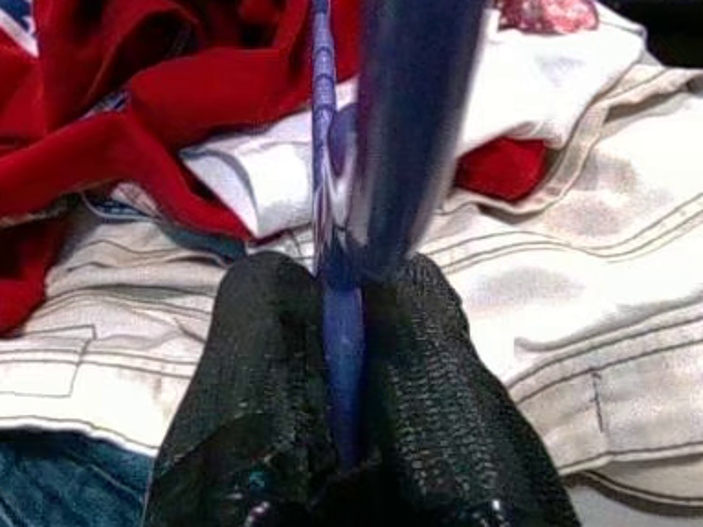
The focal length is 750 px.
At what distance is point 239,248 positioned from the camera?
0.250 m

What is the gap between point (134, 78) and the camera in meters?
0.245

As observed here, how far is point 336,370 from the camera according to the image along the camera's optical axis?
71mm

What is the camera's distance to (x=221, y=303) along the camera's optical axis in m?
0.080

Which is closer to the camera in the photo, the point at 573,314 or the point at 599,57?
the point at 573,314

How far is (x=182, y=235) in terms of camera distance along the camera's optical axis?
272mm

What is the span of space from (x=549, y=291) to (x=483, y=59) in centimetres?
9.7

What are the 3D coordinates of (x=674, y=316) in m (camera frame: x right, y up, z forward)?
(0.090, -0.015, 0.218)

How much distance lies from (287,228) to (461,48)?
0.182 m

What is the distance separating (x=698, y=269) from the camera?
226mm

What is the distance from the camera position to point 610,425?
8.71 inches

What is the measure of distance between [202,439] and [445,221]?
19.6 centimetres

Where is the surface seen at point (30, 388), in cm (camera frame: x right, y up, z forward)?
(-9.8, -3.8, 21.8)

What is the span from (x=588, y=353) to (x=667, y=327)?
2.3 cm

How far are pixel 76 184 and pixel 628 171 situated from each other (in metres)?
0.196

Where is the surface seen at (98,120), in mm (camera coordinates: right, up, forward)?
(-89, 50, 248)

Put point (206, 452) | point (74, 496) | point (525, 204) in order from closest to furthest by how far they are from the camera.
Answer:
point (206, 452), point (74, 496), point (525, 204)

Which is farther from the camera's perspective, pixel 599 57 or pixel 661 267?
pixel 599 57

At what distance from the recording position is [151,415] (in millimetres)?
217

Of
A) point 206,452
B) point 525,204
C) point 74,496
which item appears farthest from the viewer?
point 525,204

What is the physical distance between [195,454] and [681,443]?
193 mm

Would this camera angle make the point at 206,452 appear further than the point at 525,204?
No

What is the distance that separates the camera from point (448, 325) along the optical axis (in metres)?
0.074
